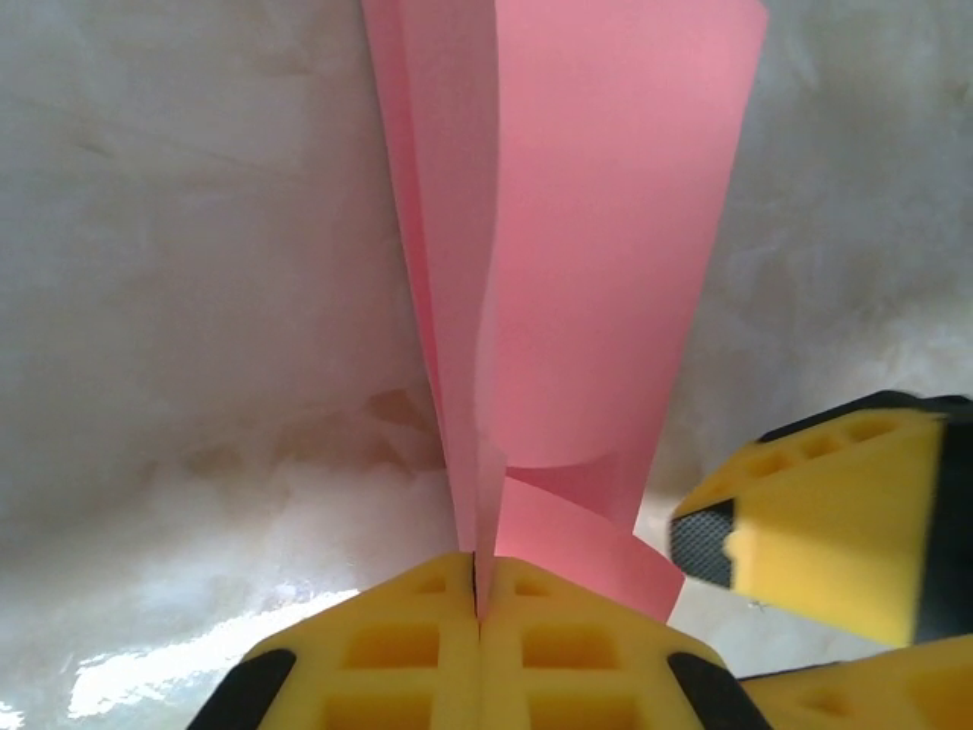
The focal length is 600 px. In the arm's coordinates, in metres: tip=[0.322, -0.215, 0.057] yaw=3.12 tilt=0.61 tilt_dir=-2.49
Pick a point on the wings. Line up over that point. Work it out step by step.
Wings: pixel (608, 228)
Spot straight below the gripper: (387, 510)
Error right in the picture ~ 0.058 m
Error up in the picture ~ 0.065 m
Picture right, in the arm's axes = (cos(yaw), sin(yaw)) = (cos(3.12), sin(3.12)) = (-1.000, 0.022)
Picture up, in the arm's axes = (-sin(yaw), cos(yaw)) = (-0.022, -1.000)
Move = error right * picture right + error up * picture up = 0.058 * (-1.000, 0.022) + 0.065 * (-0.022, -1.000) = (-0.059, -0.064) m
Target = tip + move = (0.322, -0.215) + (-0.059, -0.064) = (0.263, -0.279) m
Distance to move = sqrt((-0.059)**2 + (-0.064)**2) = 0.087 m
Lined up to begin with (within 0.02 m)? 0.087 >= 0.02, so no
